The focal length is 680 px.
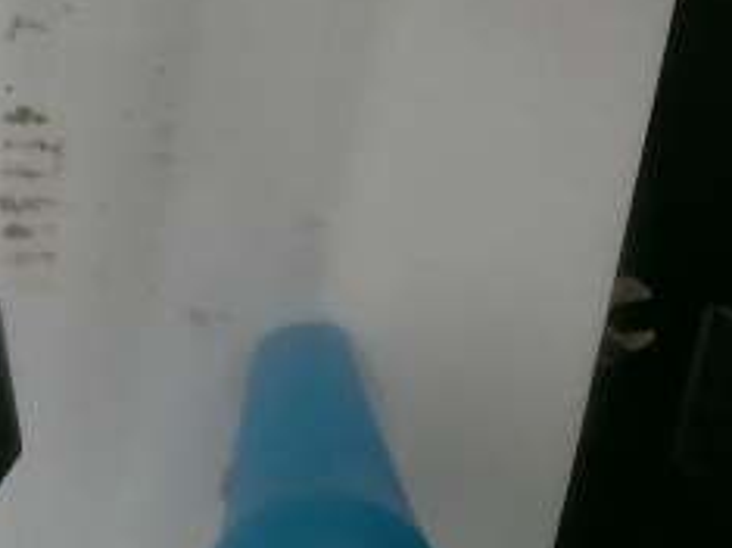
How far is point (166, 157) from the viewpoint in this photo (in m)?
0.258

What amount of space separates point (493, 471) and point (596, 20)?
0.182m

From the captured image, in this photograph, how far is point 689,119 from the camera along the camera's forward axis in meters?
0.377

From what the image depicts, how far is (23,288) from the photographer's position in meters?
0.259

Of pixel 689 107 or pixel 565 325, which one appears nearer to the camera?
pixel 565 325

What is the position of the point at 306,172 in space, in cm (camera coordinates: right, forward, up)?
(-2.4, 26.5, 3.9)

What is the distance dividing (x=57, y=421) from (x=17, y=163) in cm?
10.8

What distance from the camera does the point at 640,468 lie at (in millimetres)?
419

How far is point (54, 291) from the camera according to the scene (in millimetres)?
261

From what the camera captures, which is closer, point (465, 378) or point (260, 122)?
point (260, 122)

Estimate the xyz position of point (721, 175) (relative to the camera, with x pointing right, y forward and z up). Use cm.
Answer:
(18.3, 38.2, 5.1)

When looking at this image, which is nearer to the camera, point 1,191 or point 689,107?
point 1,191

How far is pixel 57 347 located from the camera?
26.4 centimetres

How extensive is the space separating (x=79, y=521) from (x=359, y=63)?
0.223 m

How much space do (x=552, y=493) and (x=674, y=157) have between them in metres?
0.196

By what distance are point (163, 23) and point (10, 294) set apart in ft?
0.405

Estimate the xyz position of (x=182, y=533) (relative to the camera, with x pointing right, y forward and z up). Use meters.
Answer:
(-0.080, 0.281, -0.113)

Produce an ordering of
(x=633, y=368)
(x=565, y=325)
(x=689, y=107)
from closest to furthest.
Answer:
1. (x=565, y=325)
2. (x=689, y=107)
3. (x=633, y=368)

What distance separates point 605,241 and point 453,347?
72 millimetres

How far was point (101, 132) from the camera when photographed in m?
0.254

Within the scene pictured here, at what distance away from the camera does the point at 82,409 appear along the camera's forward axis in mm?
269

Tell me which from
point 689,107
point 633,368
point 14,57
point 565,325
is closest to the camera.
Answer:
point 14,57

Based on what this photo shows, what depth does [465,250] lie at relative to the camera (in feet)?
0.905
